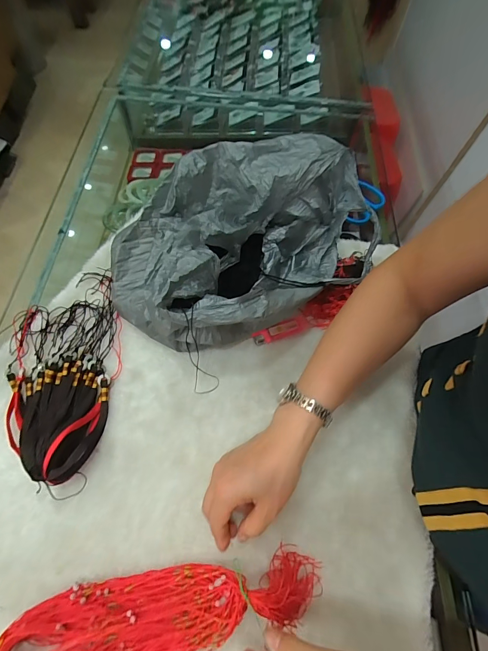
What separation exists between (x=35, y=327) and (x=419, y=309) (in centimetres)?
46.2

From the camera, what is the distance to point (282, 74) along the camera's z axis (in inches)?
34.06

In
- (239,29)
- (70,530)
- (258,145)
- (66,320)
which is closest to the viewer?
(70,530)

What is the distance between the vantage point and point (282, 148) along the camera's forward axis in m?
0.40

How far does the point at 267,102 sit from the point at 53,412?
732 mm

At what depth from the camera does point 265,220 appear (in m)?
0.44

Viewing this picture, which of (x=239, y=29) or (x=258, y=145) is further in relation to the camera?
(x=239, y=29)

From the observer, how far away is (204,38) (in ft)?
2.86

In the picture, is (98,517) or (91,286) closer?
(98,517)

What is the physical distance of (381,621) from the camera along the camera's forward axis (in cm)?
32.6

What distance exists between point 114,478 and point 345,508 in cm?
26.3

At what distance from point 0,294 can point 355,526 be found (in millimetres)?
1687

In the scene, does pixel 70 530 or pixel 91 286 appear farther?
pixel 91 286

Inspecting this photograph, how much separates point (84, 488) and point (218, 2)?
1236mm

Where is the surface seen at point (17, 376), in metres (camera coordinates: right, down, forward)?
(-0.281, 0.063, 0.406)

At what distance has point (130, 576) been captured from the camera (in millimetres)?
330

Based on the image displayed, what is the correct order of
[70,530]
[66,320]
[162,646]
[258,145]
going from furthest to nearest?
[66,320] → [258,145] → [70,530] → [162,646]

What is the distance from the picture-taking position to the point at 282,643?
0.892 feet

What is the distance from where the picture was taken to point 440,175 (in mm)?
1340

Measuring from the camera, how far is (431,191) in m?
1.41

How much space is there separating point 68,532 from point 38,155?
1871 mm

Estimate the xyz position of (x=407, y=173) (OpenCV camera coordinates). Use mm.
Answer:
(652, -606, 1310)

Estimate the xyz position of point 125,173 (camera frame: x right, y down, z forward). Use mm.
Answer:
(-272, -348, 748)
